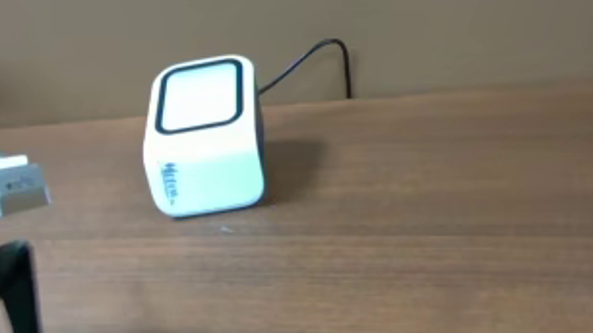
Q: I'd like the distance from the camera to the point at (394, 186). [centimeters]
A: 47.9
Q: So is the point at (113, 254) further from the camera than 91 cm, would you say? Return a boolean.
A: False
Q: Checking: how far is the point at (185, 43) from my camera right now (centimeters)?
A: 64.8
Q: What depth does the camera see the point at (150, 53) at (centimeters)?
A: 66.3
